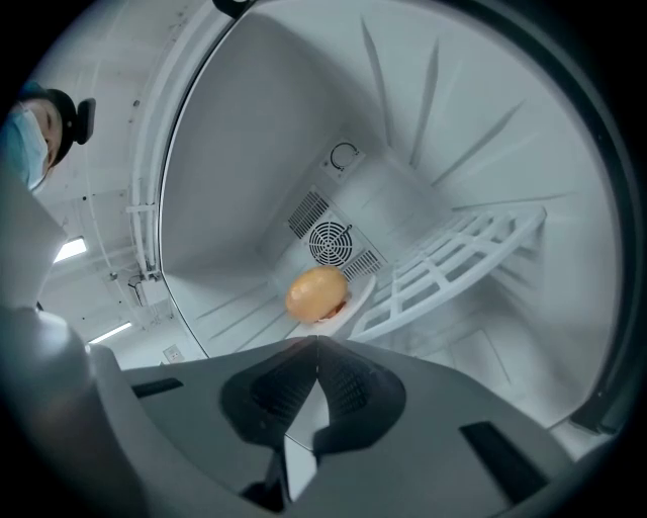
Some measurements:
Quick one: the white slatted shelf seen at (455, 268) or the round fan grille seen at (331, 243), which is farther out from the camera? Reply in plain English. In terms of distance to the camera, between the round fan grille seen at (331, 243) and the white slatted shelf seen at (455, 268) the larger belongs to the round fan grille.
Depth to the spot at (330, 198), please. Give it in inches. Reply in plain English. Relative to the camera, the spot at (330, 198) sits at a depth of 9.8in.
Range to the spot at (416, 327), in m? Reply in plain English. Seen from the camera, the spot at (416, 327) lies at a depth of 0.236m.
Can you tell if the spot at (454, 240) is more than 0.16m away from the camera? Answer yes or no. No
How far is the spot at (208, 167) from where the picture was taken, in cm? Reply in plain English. Relative to the camera, the spot at (208, 167) sits at a depth of 13.7cm.
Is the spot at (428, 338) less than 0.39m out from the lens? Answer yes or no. Yes
